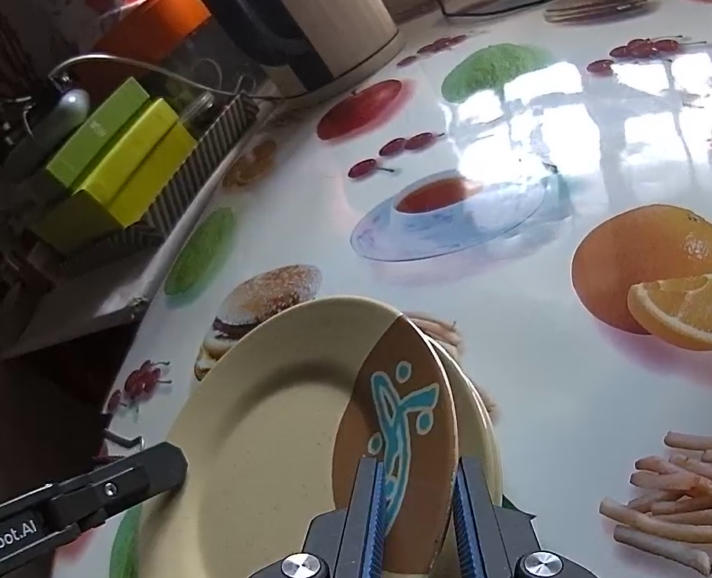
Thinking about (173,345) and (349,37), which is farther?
(349,37)

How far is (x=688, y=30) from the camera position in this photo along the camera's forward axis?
241 mm

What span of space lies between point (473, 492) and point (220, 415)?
0.413 ft

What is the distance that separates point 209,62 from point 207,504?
1.976ft

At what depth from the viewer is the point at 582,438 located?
0.14m

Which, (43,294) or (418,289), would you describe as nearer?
(418,289)

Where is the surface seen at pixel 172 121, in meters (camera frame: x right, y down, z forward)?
(-0.217, -0.199, 0.515)

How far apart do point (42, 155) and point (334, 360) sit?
0.52m

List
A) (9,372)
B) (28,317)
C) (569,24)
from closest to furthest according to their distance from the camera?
(569,24) < (28,317) < (9,372)

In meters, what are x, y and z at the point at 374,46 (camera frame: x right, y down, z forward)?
(0.012, -0.239, 0.433)

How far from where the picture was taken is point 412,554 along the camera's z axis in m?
0.10

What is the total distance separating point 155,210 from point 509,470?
0.43 m

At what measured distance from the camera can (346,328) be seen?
165 millimetres

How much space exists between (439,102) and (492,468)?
0.915ft

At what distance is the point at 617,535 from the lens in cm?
11.2

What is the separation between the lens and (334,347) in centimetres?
16.6

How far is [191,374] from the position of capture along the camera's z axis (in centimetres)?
28.8

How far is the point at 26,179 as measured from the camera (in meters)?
0.49

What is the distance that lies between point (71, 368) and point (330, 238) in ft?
2.94

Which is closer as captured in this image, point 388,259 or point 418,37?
point 388,259

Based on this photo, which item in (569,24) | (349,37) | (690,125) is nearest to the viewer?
(690,125)

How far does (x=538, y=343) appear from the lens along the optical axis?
0.17 metres

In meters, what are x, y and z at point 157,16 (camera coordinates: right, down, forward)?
(-0.254, -0.344, 0.498)
